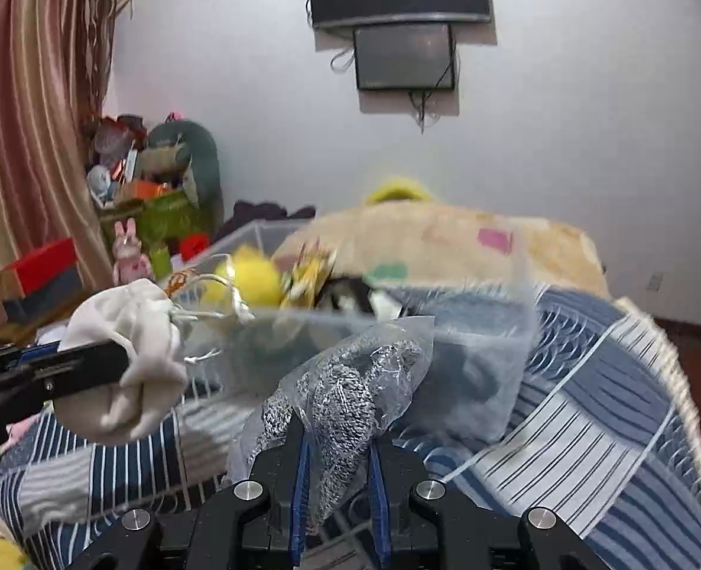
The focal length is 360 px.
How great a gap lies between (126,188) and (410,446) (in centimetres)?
168.8

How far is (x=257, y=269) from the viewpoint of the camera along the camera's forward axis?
0.227m

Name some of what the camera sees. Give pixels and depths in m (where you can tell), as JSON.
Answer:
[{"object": "bagged grey knit", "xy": [343, 396], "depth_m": 0.102}, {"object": "clear bin", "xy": [492, 317]}]

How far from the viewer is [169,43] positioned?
4.981 ft

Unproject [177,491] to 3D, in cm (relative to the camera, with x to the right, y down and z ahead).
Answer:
(-10.2, 11.8, 17.2)

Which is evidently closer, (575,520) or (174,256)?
(575,520)

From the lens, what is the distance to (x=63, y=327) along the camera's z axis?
2.479 ft

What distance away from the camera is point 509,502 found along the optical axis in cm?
14.4

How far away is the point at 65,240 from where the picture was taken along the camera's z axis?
925mm

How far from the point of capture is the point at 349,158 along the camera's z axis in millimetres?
1592

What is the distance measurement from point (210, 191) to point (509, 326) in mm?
1719

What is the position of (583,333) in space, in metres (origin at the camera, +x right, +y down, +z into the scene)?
(0.170, 0.029, 0.226)

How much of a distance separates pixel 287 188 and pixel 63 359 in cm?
170.9

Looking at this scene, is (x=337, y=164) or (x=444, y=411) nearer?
(x=444, y=411)

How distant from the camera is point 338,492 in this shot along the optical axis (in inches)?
3.79

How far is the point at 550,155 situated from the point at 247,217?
122.8cm

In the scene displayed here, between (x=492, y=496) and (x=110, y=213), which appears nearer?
(x=492, y=496)

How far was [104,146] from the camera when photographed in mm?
1618
